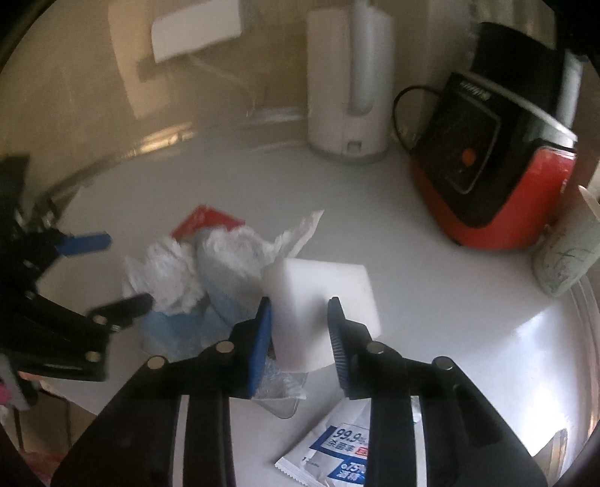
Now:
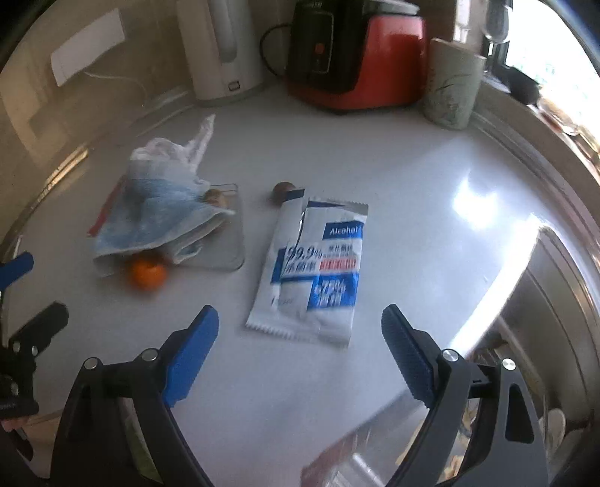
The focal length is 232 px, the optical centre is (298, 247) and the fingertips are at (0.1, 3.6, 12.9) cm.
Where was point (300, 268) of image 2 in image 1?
[340, 446]
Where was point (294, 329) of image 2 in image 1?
[309, 481]
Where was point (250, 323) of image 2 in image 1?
[277, 466]
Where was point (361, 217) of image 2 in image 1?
[417, 416]
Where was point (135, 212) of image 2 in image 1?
[197, 315]
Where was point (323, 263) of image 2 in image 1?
[361, 449]
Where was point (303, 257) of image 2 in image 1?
[347, 440]
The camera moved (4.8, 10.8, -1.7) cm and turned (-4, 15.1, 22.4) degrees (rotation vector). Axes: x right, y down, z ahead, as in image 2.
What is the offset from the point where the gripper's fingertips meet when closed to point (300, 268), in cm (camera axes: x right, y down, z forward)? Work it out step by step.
Same point in image 1: (340, 446)
Lens distortion: too large to triangulate
Estimated depth ≈ 15.8 cm
Right of the camera = (x - centre x) × depth / focal length = (300 - 298) × 15.8 / 232 = 0.1 cm
Down from the camera = (y - centre y) × depth / focal length = (268 - 247) × 15.8 / 232 = 1.4 cm
From the fingertips = (right, down, depth) - fingertips = (0.1, 1.4, 15.8) - (0.1, 3.6, 12.9) = (0.0, -2.2, 2.9) cm
Between the fingers? no
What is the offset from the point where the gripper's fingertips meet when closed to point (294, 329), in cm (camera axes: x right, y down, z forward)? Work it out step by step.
Same point in image 1: (309, 481)
Lens distortion: too large to triangulate
Estimated depth ≈ 14.3 cm
Right of the camera ≈ -0.3 cm
Down from the camera ≈ 5.3 cm
From the fingertips = (right, down, depth) - fingertips = (-0.3, 5.3, 14.3) - (0.1, 3.6, 12.9) = (-0.4, 1.7, 1.4) cm
Between the fingers? no
